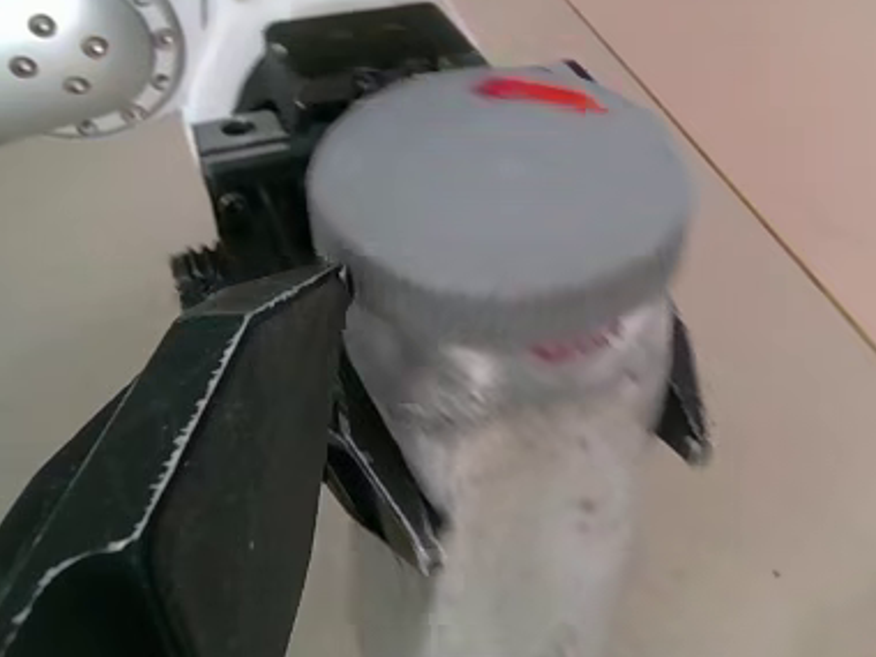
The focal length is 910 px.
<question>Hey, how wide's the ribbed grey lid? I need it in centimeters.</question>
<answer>4.8</answer>
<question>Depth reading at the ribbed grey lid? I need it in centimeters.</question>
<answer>11.2</answer>
